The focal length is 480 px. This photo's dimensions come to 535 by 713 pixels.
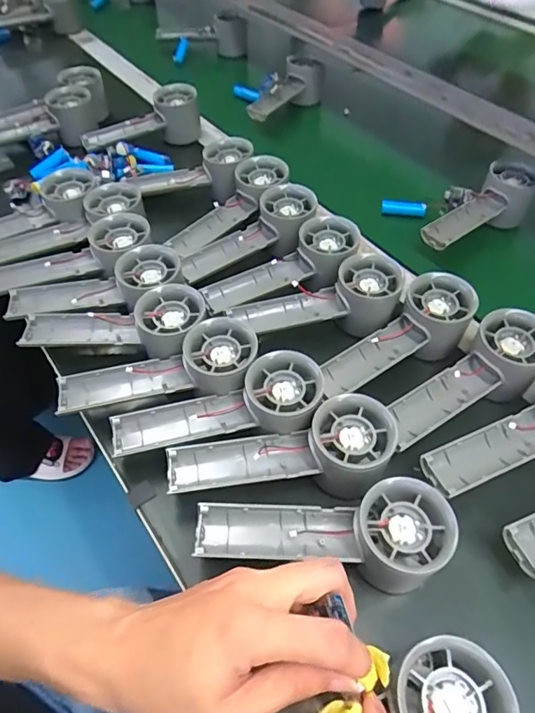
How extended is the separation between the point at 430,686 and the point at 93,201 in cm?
47.6

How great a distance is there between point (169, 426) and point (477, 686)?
0.801ft

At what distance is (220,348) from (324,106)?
1.771ft

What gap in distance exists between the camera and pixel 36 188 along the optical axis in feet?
1.772

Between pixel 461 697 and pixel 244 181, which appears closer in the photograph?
pixel 461 697

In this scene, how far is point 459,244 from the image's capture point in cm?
55.6

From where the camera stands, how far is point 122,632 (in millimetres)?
250

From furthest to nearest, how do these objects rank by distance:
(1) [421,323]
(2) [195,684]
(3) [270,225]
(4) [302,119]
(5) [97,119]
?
1. (4) [302,119]
2. (5) [97,119]
3. (3) [270,225]
4. (1) [421,323]
5. (2) [195,684]

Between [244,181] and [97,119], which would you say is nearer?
[244,181]

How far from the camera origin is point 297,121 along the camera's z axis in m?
0.746

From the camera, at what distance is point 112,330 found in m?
0.418

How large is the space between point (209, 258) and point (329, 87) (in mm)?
472

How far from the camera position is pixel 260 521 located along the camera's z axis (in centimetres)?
32.0

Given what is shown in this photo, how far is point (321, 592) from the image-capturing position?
24.1 cm

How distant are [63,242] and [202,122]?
28.6 cm

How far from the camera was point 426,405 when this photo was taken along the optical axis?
0.380 m

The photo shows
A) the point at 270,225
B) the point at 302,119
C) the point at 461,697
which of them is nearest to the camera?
the point at 461,697

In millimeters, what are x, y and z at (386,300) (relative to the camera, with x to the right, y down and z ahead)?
(100, -47, 408)

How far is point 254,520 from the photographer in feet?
1.050

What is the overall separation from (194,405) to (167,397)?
24 mm

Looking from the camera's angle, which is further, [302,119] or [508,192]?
[302,119]

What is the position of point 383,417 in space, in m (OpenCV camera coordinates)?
(0.082, 0.043, 0.342)

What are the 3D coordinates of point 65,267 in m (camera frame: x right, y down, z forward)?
(-0.191, -0.084, 0.455)
